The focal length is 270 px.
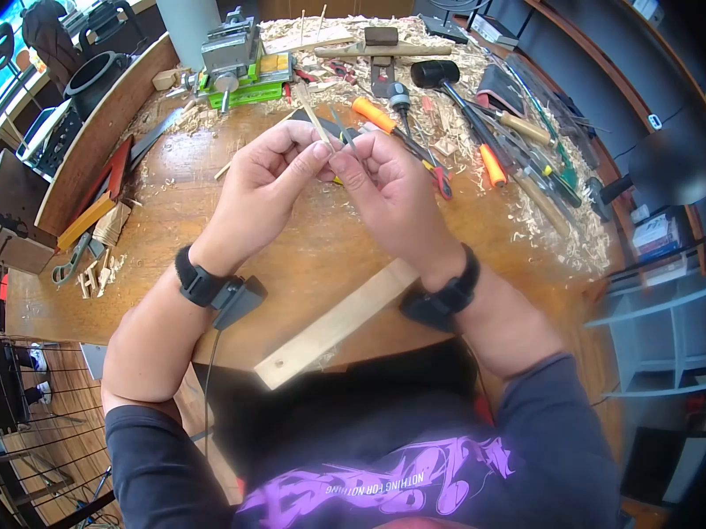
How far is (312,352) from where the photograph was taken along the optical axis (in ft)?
0.93

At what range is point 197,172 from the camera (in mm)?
353

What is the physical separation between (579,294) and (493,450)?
0.35m

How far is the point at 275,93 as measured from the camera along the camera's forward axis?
40.0cm

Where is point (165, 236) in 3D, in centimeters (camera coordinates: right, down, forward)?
(-27.1, -4.3, 32.4)

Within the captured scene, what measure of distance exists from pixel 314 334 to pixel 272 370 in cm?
6.4

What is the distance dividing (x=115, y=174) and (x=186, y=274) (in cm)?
29.7

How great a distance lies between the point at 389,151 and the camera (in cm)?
22.6

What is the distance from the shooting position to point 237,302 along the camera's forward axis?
0.26 meters

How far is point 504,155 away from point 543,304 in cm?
25.3

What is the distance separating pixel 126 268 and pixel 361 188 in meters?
0.36

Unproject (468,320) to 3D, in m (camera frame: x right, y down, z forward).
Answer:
(0.133, 0.063, 0.287)

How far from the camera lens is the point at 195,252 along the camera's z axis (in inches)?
8.69

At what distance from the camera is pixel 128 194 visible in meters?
0.33

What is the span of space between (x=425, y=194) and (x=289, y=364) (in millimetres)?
225

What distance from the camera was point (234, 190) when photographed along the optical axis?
0.21m

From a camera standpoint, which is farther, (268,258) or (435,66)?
(435,66)

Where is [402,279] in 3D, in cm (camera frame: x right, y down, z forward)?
(6.0, 1.8, 32.3)

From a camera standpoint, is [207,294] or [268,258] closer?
[207,294]

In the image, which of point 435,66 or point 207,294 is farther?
point 435,66

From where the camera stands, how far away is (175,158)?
13.98 inches
